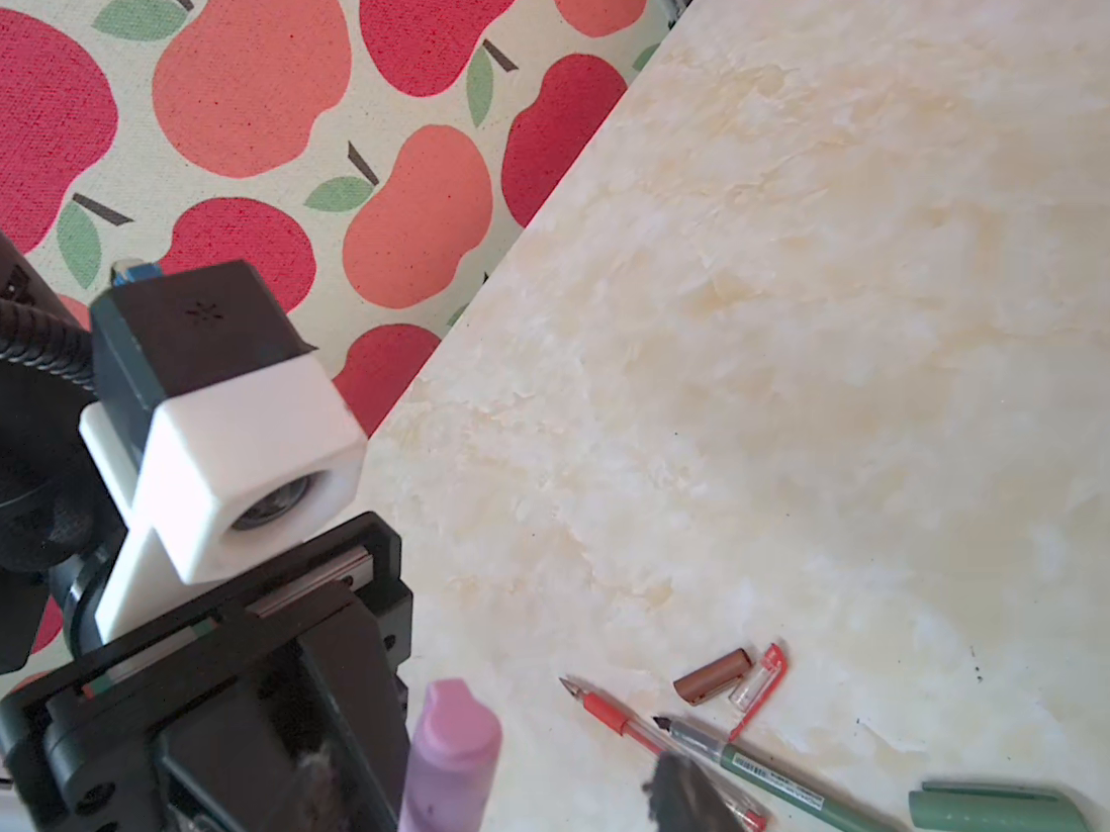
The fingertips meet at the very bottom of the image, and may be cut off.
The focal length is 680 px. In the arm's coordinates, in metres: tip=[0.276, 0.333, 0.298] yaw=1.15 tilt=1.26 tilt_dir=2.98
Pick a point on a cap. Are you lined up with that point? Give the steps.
Cap: at (444, 817)
Where the gripper would land, going straight down: (485, 793)
Gap right in the image ≈ -0.009 m
Gap up in the image ≈ -0.001 m
Image right, in the arm's axes = (cos(yaw), sin(yaw)) = (cos(1.15), sin(1.15)) = (0.408, 0.913)
Image up, in the arm's axes = (-sin(yaw), cos(yaw)) = (-0.913, 0.408)
Move = gap right · image right + gap up · image up = -0.009 · (0.408, 0.913) + (-0.001) · (-0.913, 0.408) = (-0.003, -0.009) m
Goal = tip + move = (0.276, 0.333) + (-0.003, -0.009) = (0.273, 0.324) m
Distance to move = √((-0.003)² + (-0.009)²) = 0.009 m
Lined up (within 0.02 m)? 0.009 < 0.02, so yes
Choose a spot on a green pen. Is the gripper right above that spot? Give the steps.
Green pen: at (808, 799)
Where the gripper would land, going straight down: (485, 793)
Gap right in the image ≈ -0.036 m (measured in the arm's xy plane; from this camera angle, the point appears right of the landing spot)
Gap up in the image ≈ 0.047 m
Image right, in the arm's axes = (cos(yaw), sin(yaw)) = (cos(1.15), sin(1.15)) = (0.408, 0.913)
Image up, in the arm's axes = (-sin(yaw), cos(yaw)) = (-0.913, 0.408)
Move = gap right · image right + gap up · image up = -0.036 · (0.408, 0.913) + 0.047 · (-0.913, 0.408) = (-0.058, -0.014) m
Goal = tip + move = (0.276, 0.333) + (-0.058, -0.014) = (0.218, 0.319) m
Distance to move = √((-0.058)² + (-0.014)²) = 0.060 m
Lined up (within 0.02 m)? 0.060 ≥ 0.02, so no
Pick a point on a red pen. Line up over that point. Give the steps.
Red pen: at (617, 719)
Where the gripper would land, going straight down: (485, 793)
Gap right in the image ≈ -0.131 m (measured in the arm's xy plane; from this camera angle, the point appears right of the landing spot)
Gap up in the image ≈ 0.099 m
Image right, in the arm's axes = (cos(yaw), sin(yaw)) = (cos(1.15), sin(1.15)) = (0.408, 0.913)
Image up, in the arm's axes = (-sin(yaw), cos(yaw)) = (-0.913, 0.408)
Move = gap right · image right + gap up · image up = -0.131 · (0.408, 0.913) + 0.099 · (-0.913, 0.408) = (-0.144, -0.079) m
Goal = tip + move = (0.276, 0.333) + (-0.144, -0.079) = (0.132, 0.254) m
Distance to move = √((-0.144)² + (-0.079)²) = 0.164 m
Lined up to begin with (within 0.02 m)? 0.164 ≥ 0.02, so no
